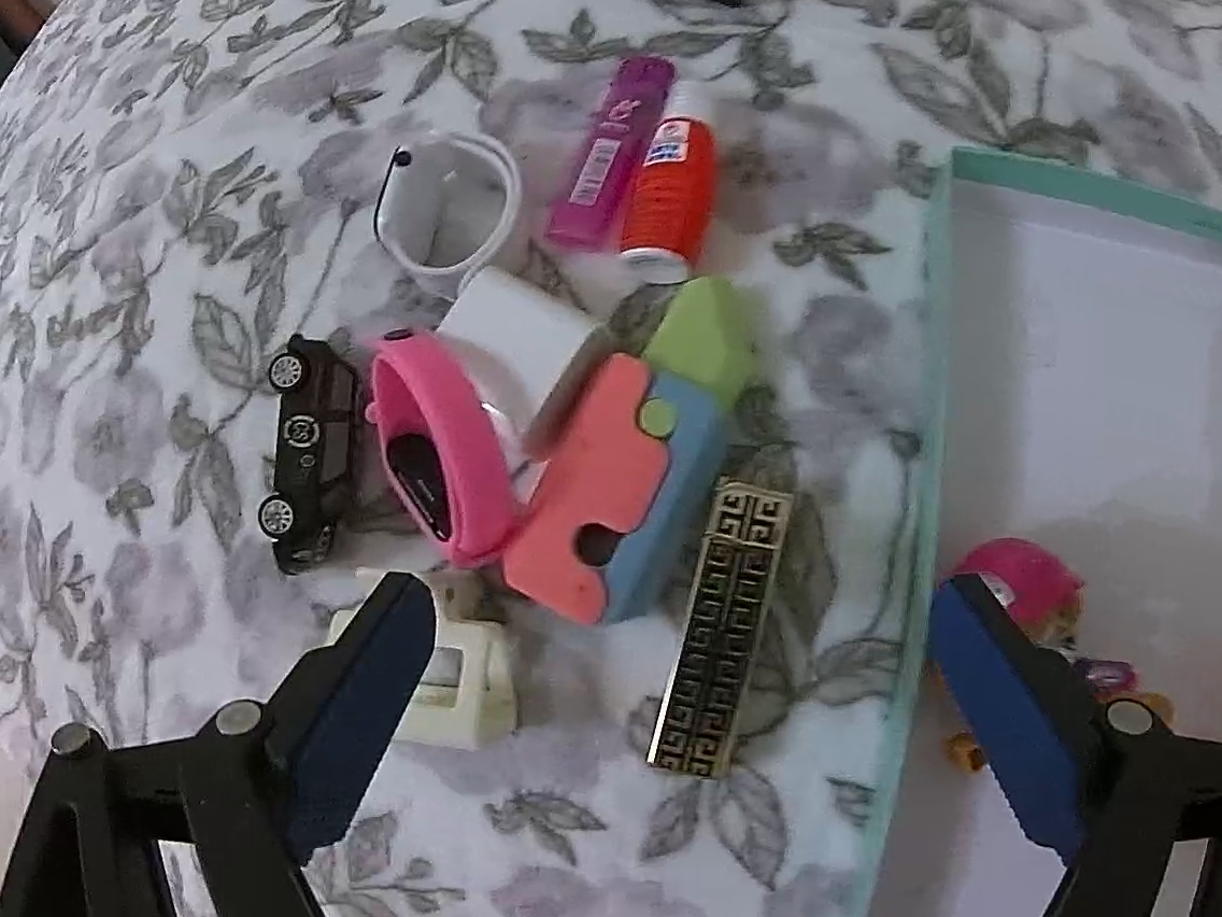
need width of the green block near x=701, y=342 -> 3.0 centimetres
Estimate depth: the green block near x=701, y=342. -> 18.9 centimetres
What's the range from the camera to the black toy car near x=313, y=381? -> 18.4 centimetres
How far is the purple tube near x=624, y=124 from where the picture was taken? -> 21.8 centimetres
